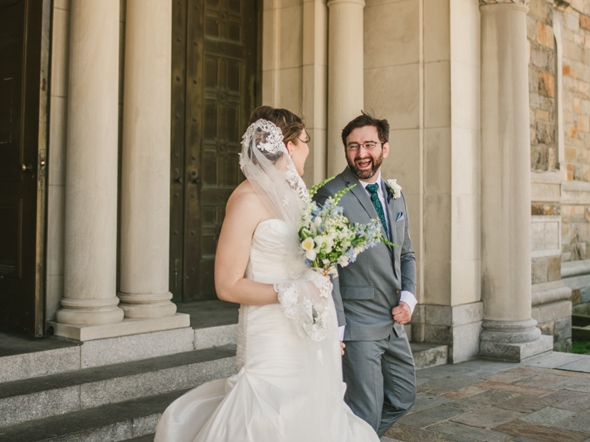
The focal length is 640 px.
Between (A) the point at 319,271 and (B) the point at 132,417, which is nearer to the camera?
(A) the point at 319,271

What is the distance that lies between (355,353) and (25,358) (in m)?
2.30

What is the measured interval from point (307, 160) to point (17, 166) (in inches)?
109

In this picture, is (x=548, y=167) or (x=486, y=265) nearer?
(x=486, y=265)

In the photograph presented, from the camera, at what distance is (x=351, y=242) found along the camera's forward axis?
8.36 ft

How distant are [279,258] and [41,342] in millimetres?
2680

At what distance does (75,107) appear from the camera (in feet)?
15.2

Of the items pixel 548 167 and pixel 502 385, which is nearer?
pixel 502 385

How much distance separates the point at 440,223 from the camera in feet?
20.4

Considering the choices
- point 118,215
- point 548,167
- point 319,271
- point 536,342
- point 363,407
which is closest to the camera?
point 319,271

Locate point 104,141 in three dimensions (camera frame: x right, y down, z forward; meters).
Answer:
(-1.37, -0.58, 4.67)

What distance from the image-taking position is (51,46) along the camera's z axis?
4.72 meters

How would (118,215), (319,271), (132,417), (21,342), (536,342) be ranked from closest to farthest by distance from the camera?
(319,271)
(132,417)
(21,342)
(118,215)
(536,342)

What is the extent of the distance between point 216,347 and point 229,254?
2948mm

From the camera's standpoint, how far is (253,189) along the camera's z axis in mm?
2604

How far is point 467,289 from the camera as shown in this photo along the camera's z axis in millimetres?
6437

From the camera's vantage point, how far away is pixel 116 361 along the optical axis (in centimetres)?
461

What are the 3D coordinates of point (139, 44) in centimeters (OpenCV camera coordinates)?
(-120, -137, 502)

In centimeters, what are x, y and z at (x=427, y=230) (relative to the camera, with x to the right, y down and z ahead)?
(130, 10, 629)

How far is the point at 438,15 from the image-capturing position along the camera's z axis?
20.5 ft

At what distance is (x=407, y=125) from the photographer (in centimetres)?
637

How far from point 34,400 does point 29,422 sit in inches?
4.9

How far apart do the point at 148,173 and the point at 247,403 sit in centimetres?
289
